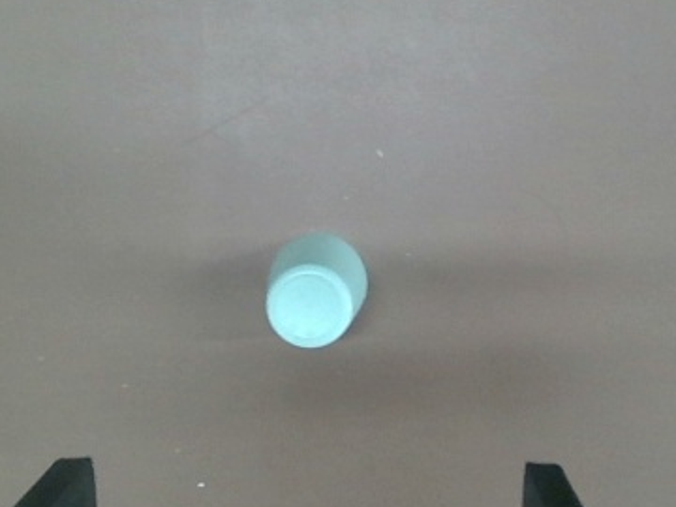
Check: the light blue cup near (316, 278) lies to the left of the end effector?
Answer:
yes
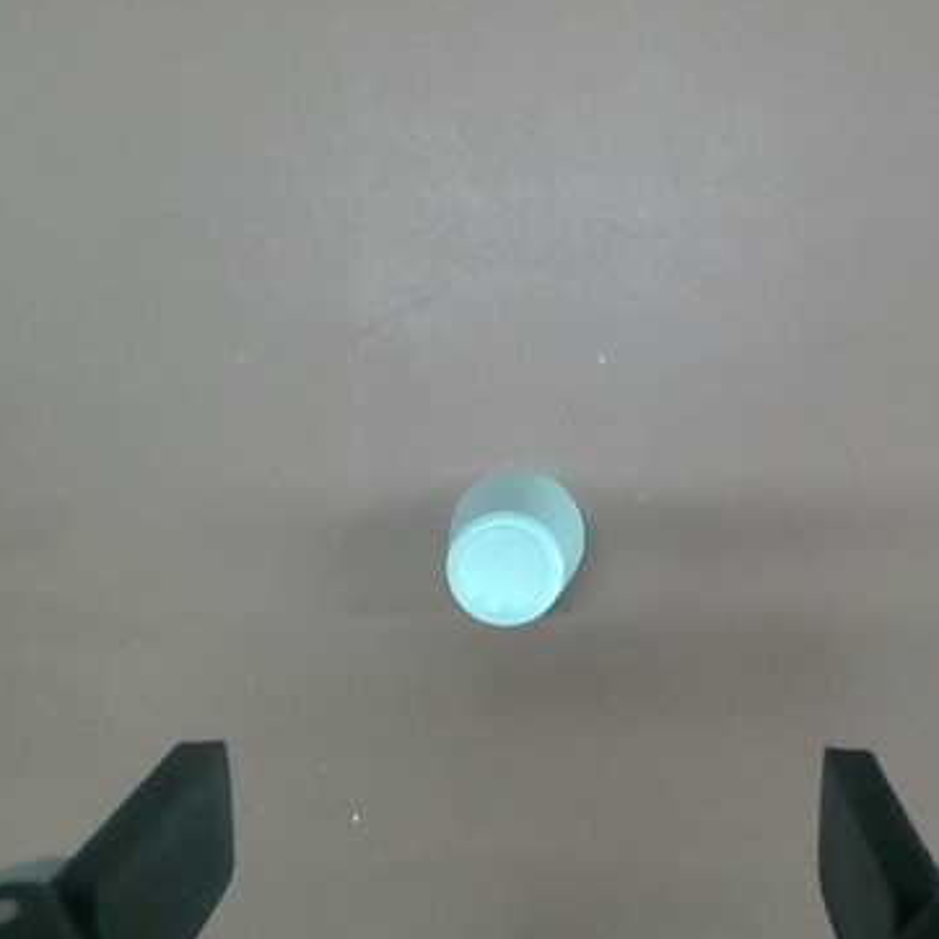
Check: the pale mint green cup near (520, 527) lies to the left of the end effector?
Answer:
yes
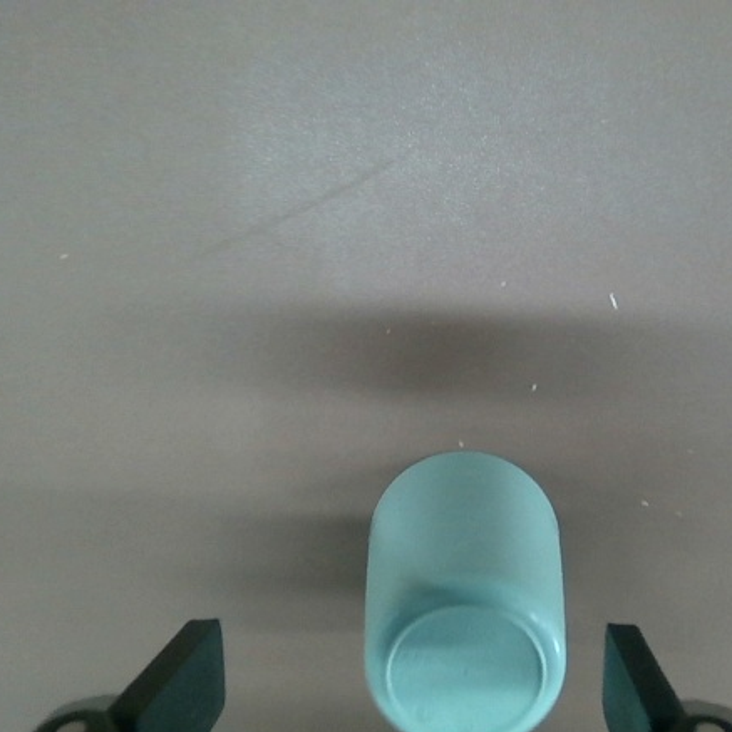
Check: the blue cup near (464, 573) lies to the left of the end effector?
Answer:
no
